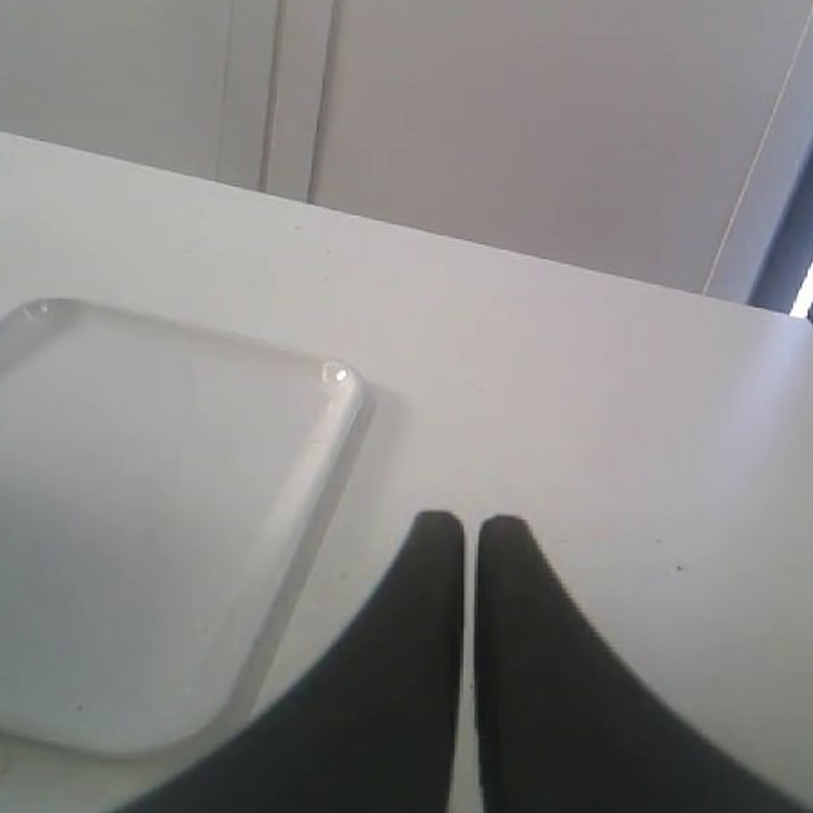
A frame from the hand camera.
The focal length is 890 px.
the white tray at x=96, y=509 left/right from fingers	16 cm left
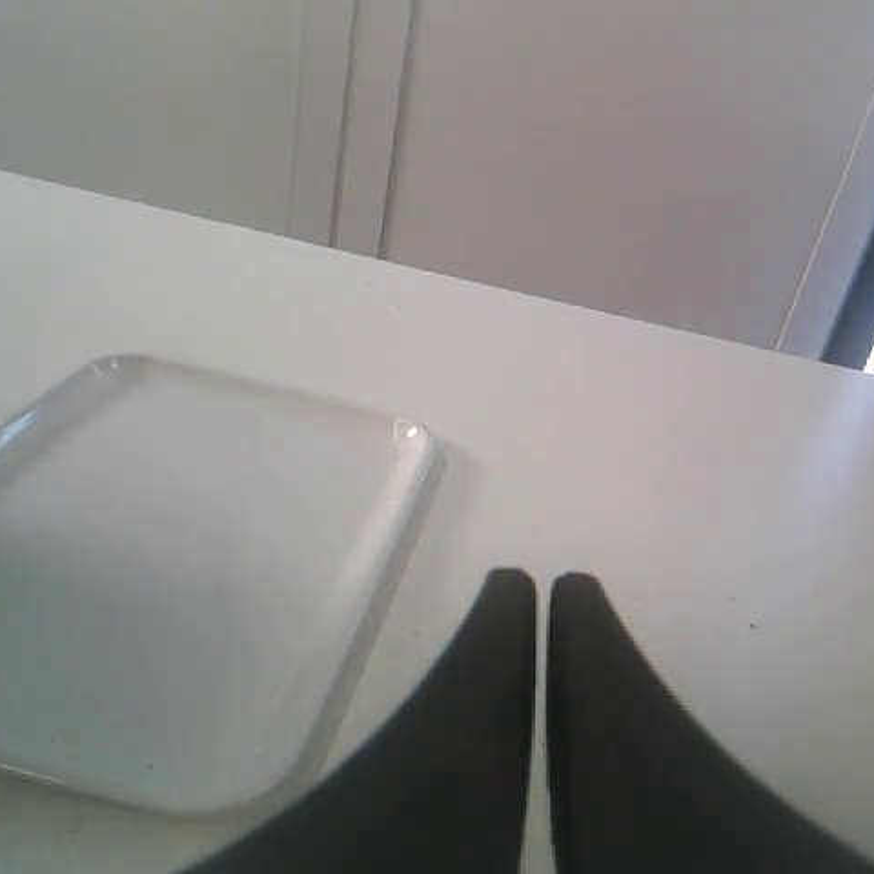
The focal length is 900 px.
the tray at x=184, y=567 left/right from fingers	15 cm left
